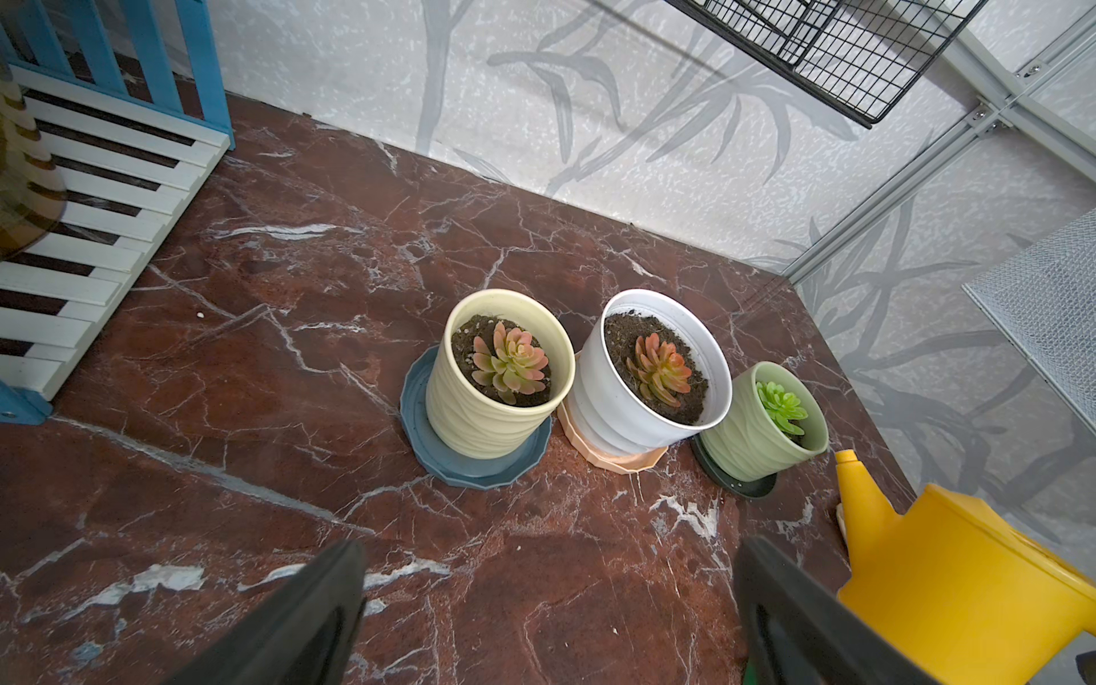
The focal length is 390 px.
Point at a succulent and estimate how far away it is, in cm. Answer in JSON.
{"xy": [660, 369], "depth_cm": 34.4}
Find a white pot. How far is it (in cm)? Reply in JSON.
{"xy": [618, 424], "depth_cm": 31.6}
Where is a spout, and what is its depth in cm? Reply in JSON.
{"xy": [869, 512], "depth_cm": 32.4}
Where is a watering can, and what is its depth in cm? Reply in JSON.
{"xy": [972, 600], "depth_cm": 25.2}
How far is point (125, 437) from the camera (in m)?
0.245
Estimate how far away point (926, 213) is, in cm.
68.7
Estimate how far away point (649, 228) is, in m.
0.716
